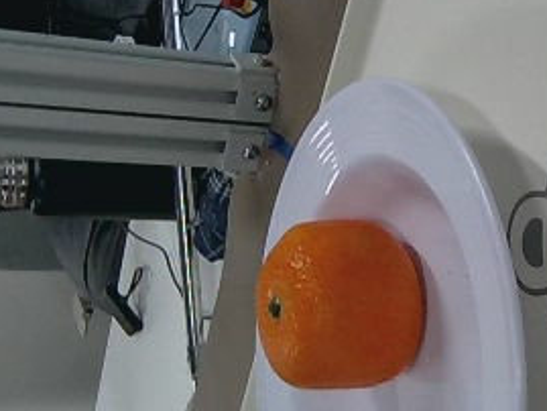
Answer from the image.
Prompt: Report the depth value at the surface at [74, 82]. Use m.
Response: The depth is 0.522 m.

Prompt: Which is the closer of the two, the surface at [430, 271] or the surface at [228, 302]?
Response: The surface at [430, 271], by the look of it.

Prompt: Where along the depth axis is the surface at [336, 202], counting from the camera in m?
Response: Close to 0.410 m.

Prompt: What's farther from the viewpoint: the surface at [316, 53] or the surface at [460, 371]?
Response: I'd go with the surface at [316, 53].

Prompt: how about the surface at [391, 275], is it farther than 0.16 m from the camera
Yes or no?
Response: Yes.

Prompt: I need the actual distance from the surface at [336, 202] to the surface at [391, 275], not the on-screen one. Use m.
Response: approx 0.053 m

